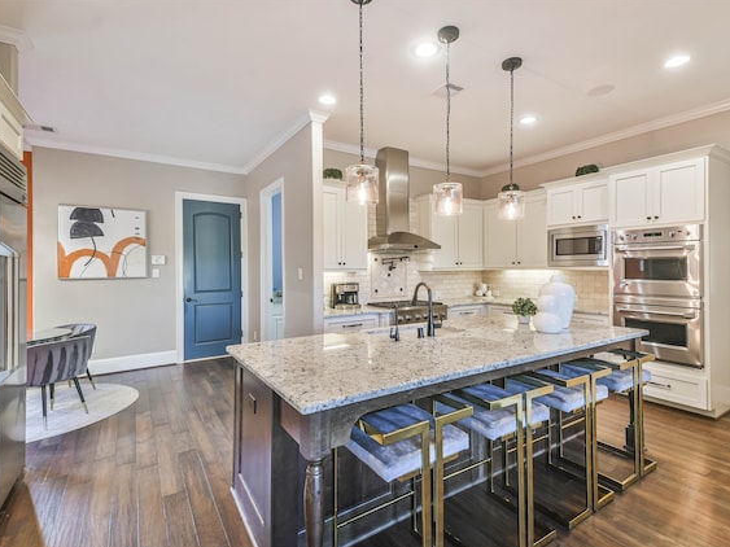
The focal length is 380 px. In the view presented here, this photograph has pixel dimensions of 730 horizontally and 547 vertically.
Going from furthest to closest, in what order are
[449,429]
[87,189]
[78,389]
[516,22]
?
[87,189]
[78,389]
[516,22]
[449,429]

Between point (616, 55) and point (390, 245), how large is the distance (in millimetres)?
2533

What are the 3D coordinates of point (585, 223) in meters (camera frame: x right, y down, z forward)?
(2.43, -0.55, 4.09)

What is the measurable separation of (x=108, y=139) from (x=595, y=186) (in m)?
5.42

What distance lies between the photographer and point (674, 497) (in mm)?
2101

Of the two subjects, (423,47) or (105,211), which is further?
(105,211)

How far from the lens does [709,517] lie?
192 cm

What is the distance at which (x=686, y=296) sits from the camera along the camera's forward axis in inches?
126

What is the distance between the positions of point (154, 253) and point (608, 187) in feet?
17.8

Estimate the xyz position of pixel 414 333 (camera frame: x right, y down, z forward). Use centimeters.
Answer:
(33, 39, 248)

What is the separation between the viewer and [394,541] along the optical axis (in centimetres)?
183

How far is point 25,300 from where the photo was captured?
92.0 inches

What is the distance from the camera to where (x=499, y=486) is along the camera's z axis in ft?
7.35

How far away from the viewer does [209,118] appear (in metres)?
3.79

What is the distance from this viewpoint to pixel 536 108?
3.50m

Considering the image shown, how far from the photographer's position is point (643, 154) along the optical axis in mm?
3942

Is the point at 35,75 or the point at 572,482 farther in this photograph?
the point at 35,75

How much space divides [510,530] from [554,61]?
9.83ft

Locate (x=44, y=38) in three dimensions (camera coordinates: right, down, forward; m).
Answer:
(-2.02, -1.49, 2.48)

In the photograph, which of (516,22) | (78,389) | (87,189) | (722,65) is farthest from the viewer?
(87,189)

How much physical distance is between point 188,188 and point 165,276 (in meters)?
1.24

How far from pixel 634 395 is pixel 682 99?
2761 millimetres

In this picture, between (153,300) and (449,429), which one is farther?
(153,300)
